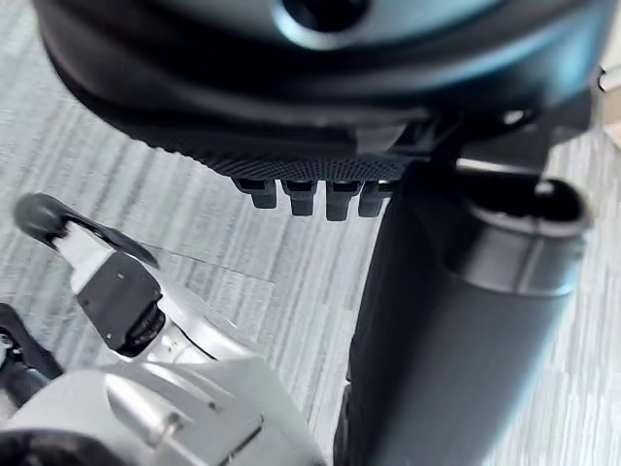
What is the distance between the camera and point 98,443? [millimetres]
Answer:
Close to 67mm.
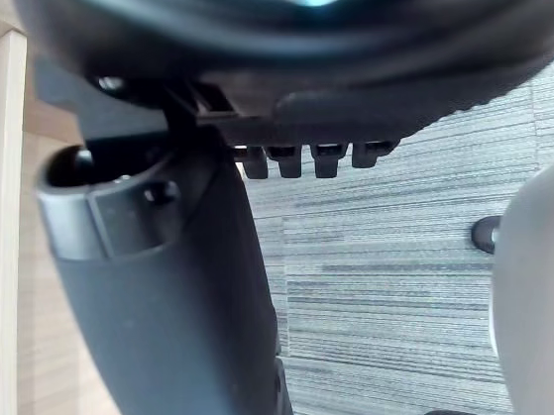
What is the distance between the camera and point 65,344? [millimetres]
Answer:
Close to 651mm.
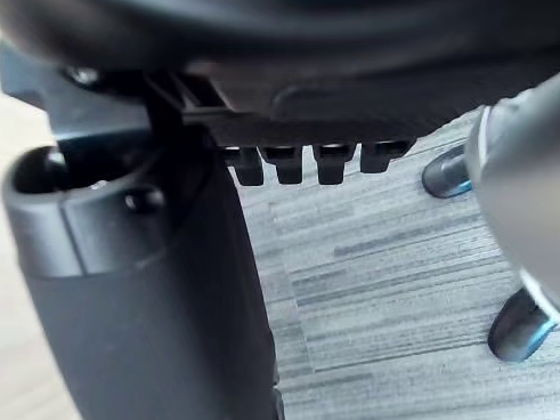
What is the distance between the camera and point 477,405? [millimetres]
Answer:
Close to 511mm.
